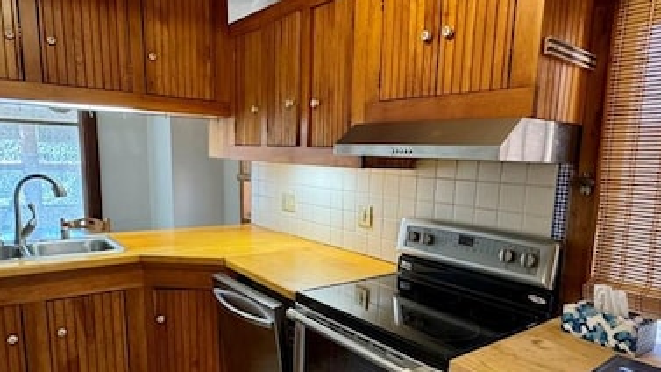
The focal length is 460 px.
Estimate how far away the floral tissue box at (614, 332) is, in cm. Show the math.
Opposite edges: (560, 316), (655, 340)
Real size ≈ 28.2 cm
Size in the image = √((655 - 560)² + (340 - 316)²) = 98 px
Depth = focal length · real size / size in the image = 460 · 28.2 / 98 = 132.4 cm
